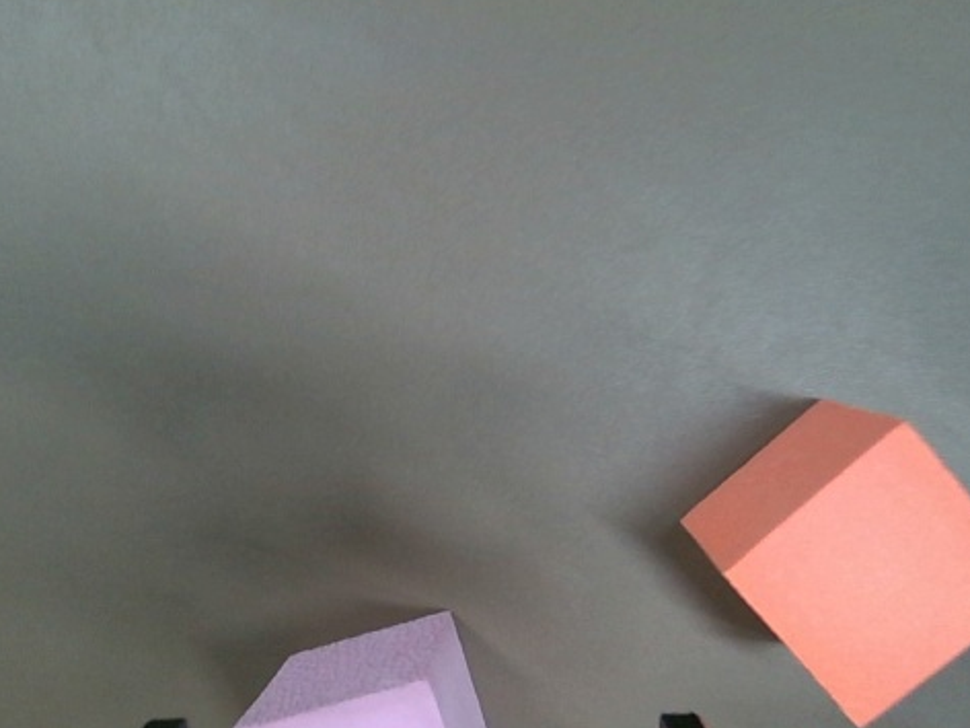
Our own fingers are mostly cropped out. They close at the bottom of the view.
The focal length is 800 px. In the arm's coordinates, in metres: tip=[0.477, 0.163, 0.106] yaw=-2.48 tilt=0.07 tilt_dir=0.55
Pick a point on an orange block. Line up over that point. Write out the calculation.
Orange block: pixel (866, 558)
Spot straight below the gripper: (467, 575)
Error right in the image ≈ 0.109 m
Error up in the image ≈ 0.021 m
Image right, in the arm's axes = (cos(yaw), sin(yaw)) = (cos(-2.48), sin(-2.48)) = (-0.789, -0.614)
Image up, in the arm's axes = (-sin(yaw), cos(yaw)) = (0.614, -0.789)
Move = error right × image right + error up × image up = 0.109 × (-0.789, -0.614) + 0.021 × (0.614, -0.789) = (-0.073, -0.083) m
Target = tip + move = (0.477, 0.163) + (-0.073, -0.083) = (0.404, 0.080) m
Distance to move = √((-0.073)² + (-0.083)²) = 0.111 m
Lined up before moving (within 0.02 m)? 0.111 ≥ 0.02, so no
